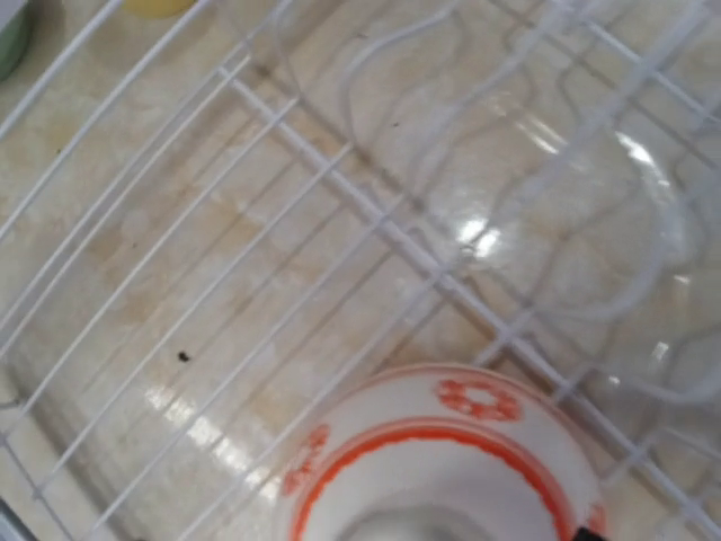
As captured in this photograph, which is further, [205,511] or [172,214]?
[172,214]

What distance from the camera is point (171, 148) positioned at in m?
0.263

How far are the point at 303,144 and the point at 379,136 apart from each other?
1.28 inches

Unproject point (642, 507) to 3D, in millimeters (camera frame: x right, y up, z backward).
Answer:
(108, -89, -193)

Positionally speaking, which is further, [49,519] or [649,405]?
[49,519]

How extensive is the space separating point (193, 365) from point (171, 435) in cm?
3.3

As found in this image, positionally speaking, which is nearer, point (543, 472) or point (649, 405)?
point (543, 472)

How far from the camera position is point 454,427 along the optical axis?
0.151 m

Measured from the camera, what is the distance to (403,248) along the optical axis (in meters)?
0.230

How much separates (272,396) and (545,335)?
0.112 metres

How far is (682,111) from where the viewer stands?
0.212m

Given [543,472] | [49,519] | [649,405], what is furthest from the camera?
[49,519]

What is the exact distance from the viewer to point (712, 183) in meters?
0.205

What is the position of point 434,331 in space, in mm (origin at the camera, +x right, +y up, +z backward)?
(31, -24, -222)

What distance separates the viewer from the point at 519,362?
0.213 m

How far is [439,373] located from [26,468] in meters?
0.217

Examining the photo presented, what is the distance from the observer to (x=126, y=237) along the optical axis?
0.261m

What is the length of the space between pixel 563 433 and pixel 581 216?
3.60 inches

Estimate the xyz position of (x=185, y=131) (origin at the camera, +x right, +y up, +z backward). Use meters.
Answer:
(-0.080, 0.066, -0.263)

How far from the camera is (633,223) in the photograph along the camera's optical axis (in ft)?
0.689

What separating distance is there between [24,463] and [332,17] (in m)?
0.265

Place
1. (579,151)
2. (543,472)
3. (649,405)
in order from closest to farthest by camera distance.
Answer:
(543,472) → (649,405) → (579,151)

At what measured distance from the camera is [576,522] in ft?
0.472
